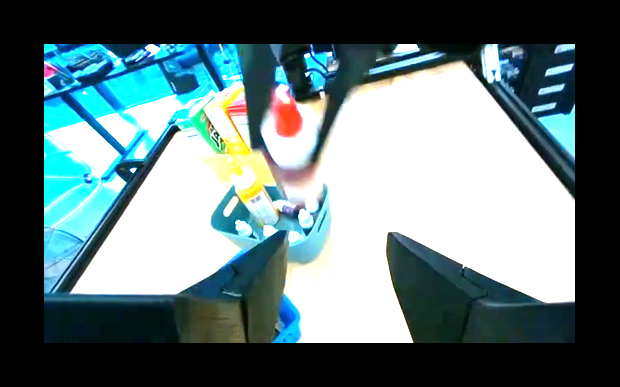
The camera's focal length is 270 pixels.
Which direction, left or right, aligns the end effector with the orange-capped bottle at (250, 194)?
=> left
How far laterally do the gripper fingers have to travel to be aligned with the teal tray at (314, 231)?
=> left: 8 mm
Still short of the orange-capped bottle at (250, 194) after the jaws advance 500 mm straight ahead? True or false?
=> false
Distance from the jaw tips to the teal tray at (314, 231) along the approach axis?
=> 183 mm
